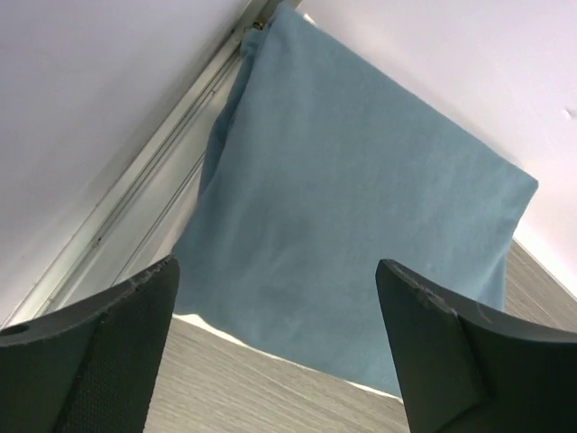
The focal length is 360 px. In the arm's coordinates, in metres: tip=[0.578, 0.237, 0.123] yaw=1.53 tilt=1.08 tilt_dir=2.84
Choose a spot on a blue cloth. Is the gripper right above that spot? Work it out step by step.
Blue cloth: at (335, 175)
Spot straight below the gripper: (237, 263)
Gap right in the picture ≈ 0.062 m
Gap up in the picture ≈ 0.058 m
Picture right, in the arm's axes = (cos(yaw), sin(yaw)) = (cos(1.53), sin(1.53)) = (0.041, 0.999)
Picture up, in the arm's axes = (-sin(yaw), cos(yaw)) = (-0.999, 0.041)
Move = gap right · picture right + gap up · picture up = 0.062 · (0.041, 0.999) + 0.058 · (-0.999, 0.041) = (-0.055, 0.064) m
Target = tip + move = (0.578, 0.237) + (-0.055, 0.064) = (0.523, 0.301) m
Length of the move = √((-0.055)² + 0.064²) = 0.084 m
Lined up (within 0.02 m)? 0.084 ≥ 0.02, so no
